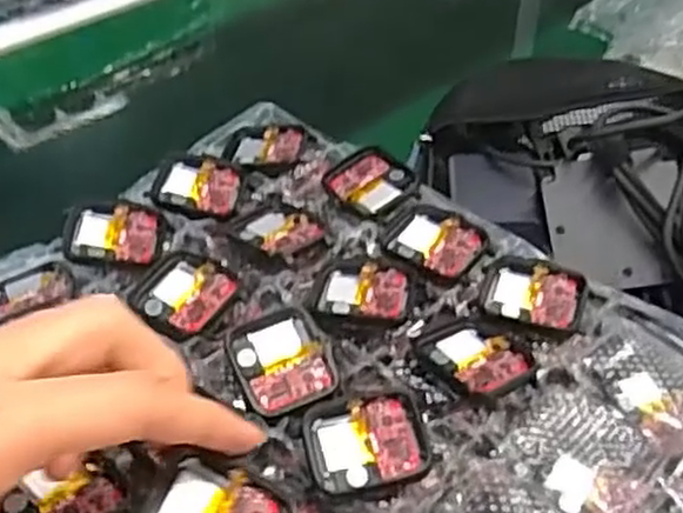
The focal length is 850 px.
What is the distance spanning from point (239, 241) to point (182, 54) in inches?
25.37

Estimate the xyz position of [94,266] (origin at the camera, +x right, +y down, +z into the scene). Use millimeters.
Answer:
(-110, 4, 380)

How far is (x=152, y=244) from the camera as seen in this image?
1.288 ft

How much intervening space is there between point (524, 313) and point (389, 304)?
0.186ft

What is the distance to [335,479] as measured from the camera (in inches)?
11.74

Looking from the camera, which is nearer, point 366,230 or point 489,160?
point 366,230

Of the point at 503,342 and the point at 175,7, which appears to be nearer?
the point at 503,342

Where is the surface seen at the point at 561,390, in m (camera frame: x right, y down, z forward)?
(0.086, 0.052, 0.330)

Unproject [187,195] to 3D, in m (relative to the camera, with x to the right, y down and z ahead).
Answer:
(-0.075, -0.030, 0.417)

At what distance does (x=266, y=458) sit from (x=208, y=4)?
0.759m

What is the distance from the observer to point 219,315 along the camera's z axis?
1.173ft

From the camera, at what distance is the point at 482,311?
360 mm

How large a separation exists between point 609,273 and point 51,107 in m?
0.635

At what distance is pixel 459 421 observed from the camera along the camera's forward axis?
322 millimetres

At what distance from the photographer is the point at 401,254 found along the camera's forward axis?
38.0cm

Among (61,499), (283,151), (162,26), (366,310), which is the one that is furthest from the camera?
(162,26)

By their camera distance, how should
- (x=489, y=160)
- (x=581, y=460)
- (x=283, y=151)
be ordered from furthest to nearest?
1. (x=489, y=160)
2. (x=283, y=151)
3. (x=581, y=460)

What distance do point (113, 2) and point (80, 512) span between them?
2.286 ft

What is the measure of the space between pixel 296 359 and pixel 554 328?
10.7cm

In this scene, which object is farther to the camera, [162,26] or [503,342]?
[162,26]

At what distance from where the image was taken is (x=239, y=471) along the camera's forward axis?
26.0 centimetres

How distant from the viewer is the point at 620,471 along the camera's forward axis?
12.43 inches

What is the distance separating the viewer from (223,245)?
39.6cm
